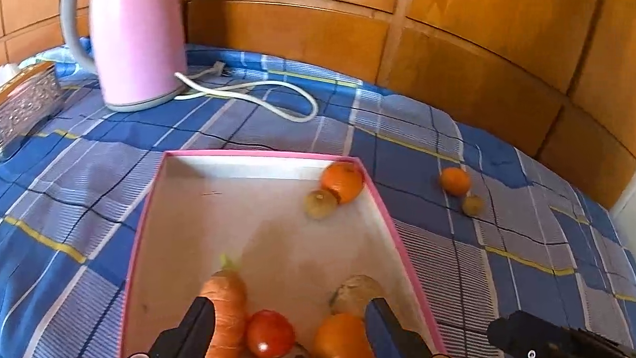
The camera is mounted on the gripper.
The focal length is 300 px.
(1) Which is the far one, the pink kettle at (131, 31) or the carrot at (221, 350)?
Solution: The pink kettle
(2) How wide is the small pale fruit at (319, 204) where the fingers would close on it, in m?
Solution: 0.029 m
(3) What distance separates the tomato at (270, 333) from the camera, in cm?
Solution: 15.9 cm
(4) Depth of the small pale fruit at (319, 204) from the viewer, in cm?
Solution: 24.5 cm
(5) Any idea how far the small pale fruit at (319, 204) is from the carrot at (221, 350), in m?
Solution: 0.144 m
